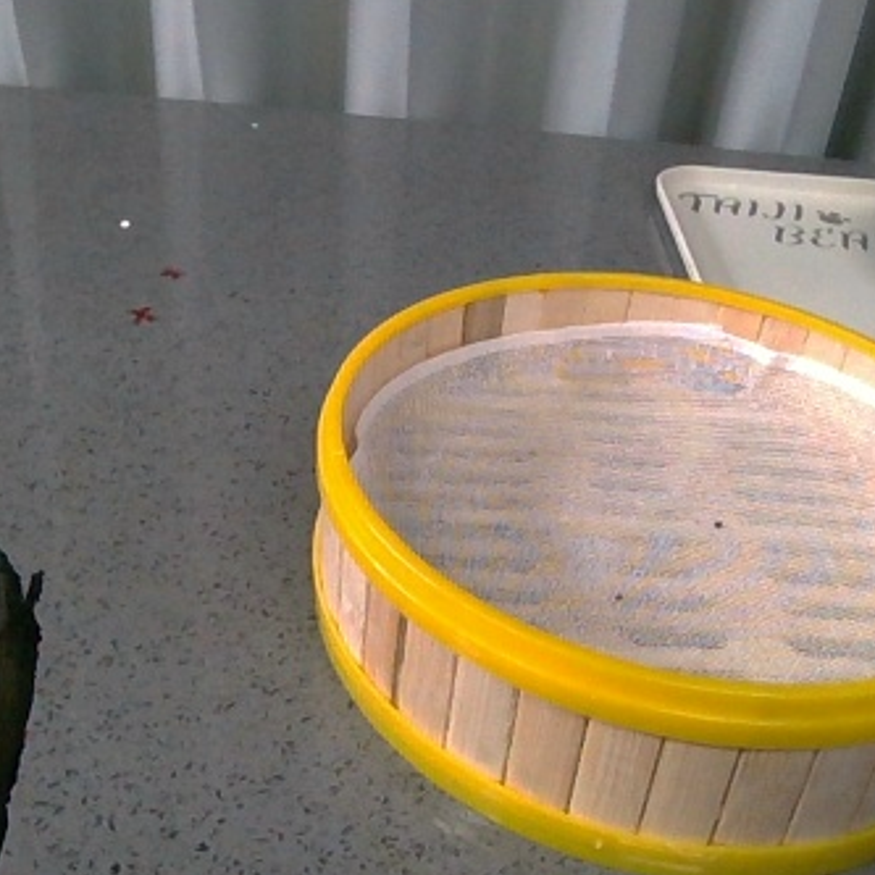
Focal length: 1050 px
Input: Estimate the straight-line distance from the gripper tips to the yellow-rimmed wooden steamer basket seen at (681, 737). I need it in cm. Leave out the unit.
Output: 15.9
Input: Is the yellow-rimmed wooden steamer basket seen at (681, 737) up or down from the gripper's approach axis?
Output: down
